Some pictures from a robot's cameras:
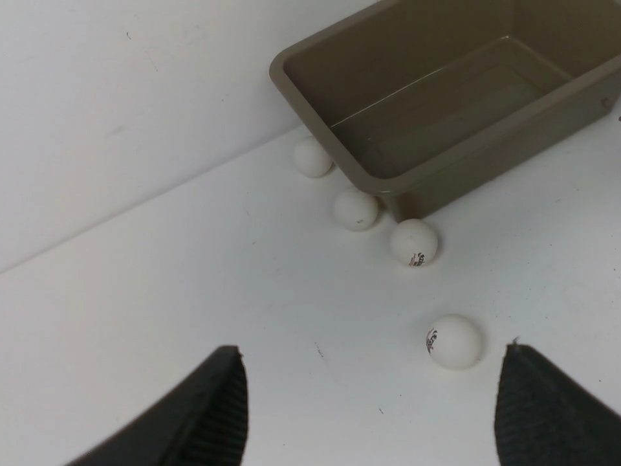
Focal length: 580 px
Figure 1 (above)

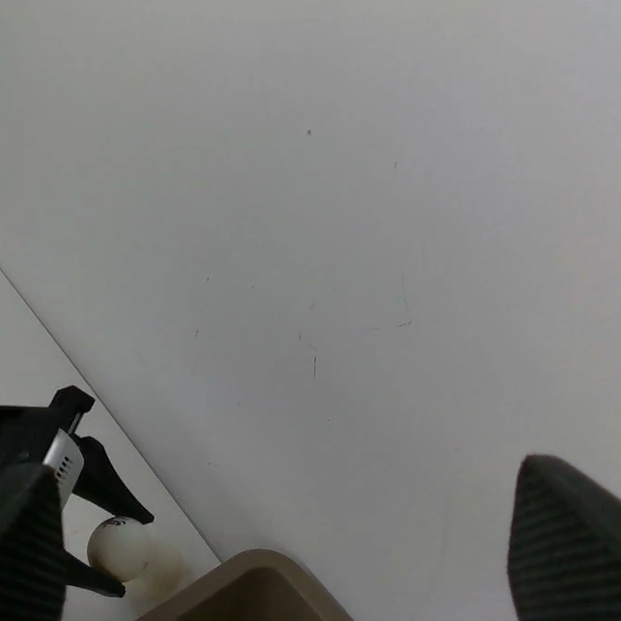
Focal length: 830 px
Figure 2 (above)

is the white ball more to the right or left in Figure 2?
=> left
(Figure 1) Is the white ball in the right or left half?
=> right
